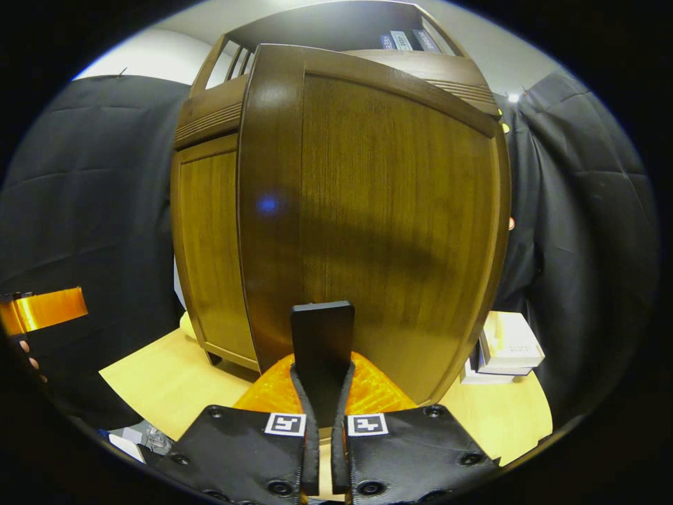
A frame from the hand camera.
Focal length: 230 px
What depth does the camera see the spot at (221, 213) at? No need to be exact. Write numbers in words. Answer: Three hundred fourteen millimetres.
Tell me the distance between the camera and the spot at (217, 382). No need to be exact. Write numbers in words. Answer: Four hundred three millimetres.
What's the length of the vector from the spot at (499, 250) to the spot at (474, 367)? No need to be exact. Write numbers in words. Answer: Four hundred forty-eight millimetres.
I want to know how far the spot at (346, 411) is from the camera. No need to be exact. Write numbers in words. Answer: Seventy millimetres.
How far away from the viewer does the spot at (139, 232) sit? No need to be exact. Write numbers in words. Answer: Six hundred sixty-seven millimetres.
